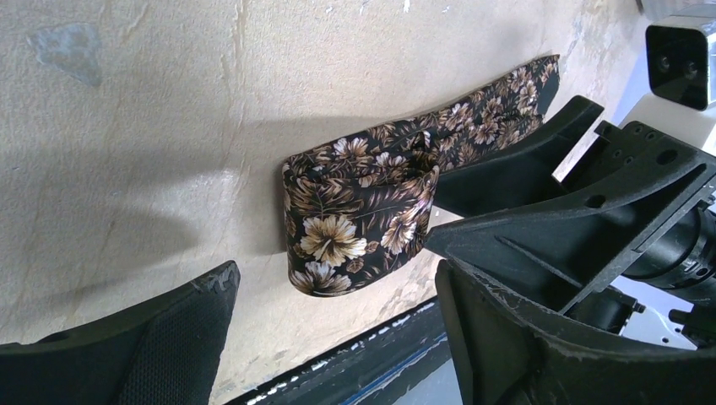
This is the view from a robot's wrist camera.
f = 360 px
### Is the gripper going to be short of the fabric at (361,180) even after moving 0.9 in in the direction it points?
yes

